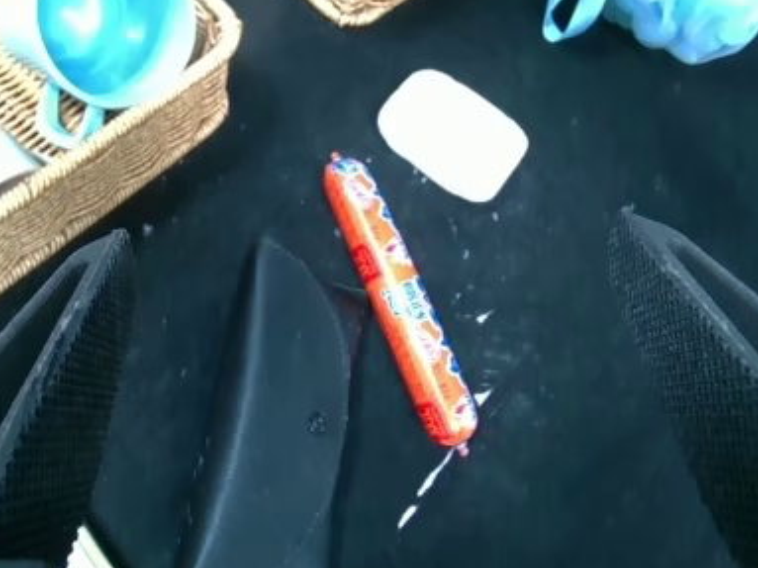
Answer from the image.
How far does the camera sit from the white soap bar located at <448, 131>? In centimeters, please. No need to be exact. Format: JSON
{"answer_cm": 40}
Estimate the white soap bar located at <448, 131>'s real width, not how big it looks in the image. In centimeters, please. No need to be exact. Format: JSON
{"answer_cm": 9}
